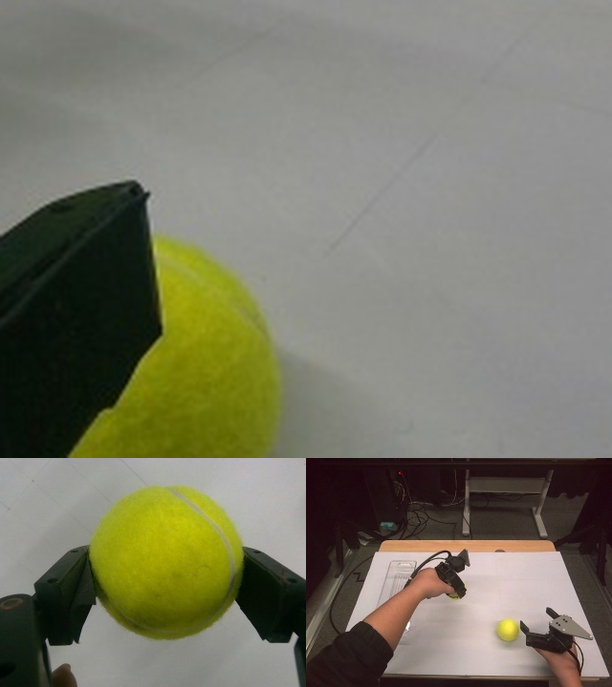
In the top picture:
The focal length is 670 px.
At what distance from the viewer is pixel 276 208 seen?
236mm

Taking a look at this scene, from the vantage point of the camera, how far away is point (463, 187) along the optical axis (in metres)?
0.237

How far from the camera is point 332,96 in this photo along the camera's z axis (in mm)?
293

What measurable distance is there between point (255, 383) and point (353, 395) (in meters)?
0.051

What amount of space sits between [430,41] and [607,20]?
0.106m

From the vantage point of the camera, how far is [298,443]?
0.166 meters

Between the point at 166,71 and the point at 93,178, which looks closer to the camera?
the point at 93,178

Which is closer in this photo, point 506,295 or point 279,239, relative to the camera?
point 506,295

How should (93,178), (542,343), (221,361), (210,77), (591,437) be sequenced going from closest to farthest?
1. (221,361)
2. (591,437)
3. (542,343)
4. (93,178)
5. (210,77)

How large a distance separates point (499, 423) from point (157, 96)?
207mm

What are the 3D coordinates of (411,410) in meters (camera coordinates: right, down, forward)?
(0.027, 0.046, 0.170)

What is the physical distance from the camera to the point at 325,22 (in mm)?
352

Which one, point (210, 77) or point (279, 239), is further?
point (210, 77)

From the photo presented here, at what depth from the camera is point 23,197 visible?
0.251 m

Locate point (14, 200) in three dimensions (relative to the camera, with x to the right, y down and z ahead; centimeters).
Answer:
(-9.9, -1.1, 25.0)

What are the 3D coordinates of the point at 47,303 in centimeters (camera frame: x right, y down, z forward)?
(-2.4, 0.7, 6.8)

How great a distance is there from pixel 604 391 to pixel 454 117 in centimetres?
14.1

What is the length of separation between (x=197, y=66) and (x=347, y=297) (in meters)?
0.167

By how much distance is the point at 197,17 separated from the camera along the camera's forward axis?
0.365 metres

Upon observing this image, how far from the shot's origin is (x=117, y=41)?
1.138ft

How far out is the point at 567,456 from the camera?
15.6 centimetres

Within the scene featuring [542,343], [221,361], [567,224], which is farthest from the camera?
[567,224]

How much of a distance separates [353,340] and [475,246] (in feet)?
0.181
